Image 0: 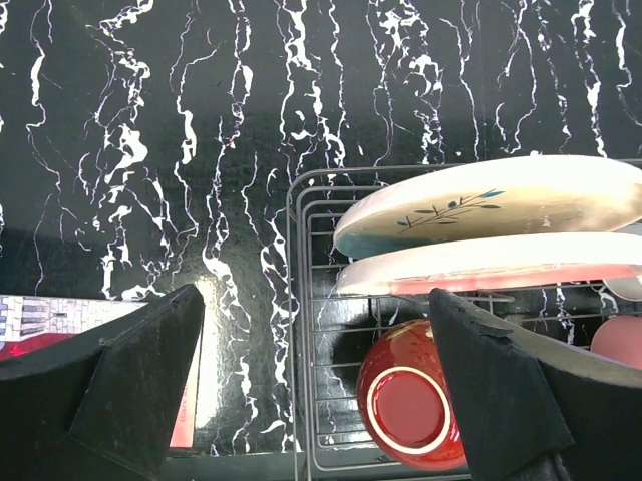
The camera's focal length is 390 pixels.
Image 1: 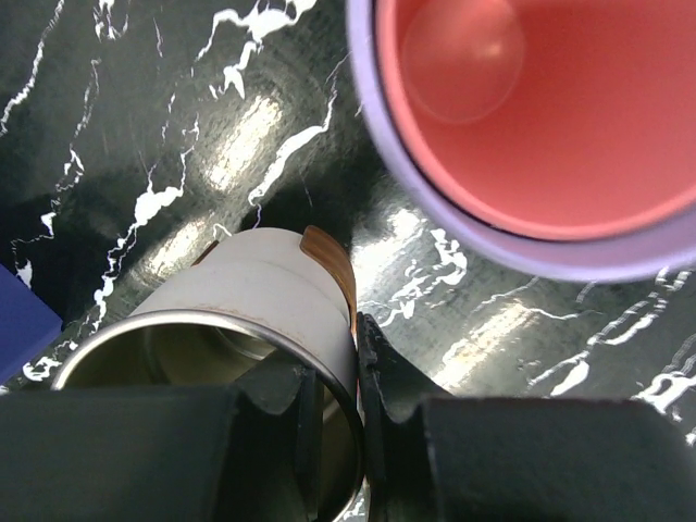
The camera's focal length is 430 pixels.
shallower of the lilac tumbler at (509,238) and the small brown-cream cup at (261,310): the lilac tumbler
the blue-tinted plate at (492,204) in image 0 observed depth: 234 mm
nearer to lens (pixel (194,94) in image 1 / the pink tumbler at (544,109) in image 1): the pink tumbler at (544,109) in image 1
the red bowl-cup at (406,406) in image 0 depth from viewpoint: 271 mm
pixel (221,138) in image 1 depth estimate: 189 mm
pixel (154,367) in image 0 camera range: 105 mm
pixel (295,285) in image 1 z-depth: 122 mm
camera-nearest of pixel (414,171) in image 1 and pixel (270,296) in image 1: pixel (414,171) in image 1
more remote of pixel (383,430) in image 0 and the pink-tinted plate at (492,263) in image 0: pixel (383,430) in image 0
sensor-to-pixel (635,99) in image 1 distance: 103 mm
